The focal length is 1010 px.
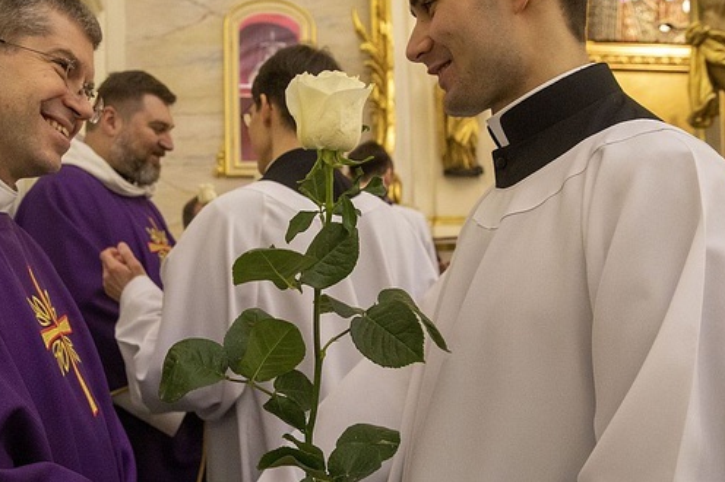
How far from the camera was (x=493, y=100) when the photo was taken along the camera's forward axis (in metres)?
1.74

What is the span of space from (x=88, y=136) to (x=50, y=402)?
243 cm

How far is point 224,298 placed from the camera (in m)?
2.77

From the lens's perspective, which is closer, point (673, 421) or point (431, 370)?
point (673, 421)

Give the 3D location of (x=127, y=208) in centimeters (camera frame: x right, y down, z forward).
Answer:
(-93, -13, 398)

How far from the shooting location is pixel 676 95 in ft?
29.7

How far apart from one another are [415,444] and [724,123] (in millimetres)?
7669

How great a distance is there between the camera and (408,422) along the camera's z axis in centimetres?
175

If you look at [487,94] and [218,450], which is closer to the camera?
[487,94]

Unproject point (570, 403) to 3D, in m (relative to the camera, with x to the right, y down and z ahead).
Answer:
(0.30, 0.23, 1.47)

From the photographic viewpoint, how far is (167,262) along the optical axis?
2848mm

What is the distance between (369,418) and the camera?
183 centimetres

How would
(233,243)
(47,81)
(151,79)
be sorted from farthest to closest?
(151,79), (233,243), (47,81)

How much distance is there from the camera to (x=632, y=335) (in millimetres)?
1355

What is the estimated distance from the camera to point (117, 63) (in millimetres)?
7486

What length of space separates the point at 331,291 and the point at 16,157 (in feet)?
3.10

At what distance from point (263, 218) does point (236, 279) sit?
148 centimetres

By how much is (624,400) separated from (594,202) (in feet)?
1.01

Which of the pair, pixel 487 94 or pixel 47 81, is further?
pixel 47 81

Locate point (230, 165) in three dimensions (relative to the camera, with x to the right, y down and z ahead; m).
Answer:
(-1.05, -0.60, 8.03)

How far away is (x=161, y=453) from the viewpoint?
3198 mm

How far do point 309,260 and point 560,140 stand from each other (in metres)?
0.57

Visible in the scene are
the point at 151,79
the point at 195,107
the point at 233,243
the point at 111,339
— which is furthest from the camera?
the point at 195,107
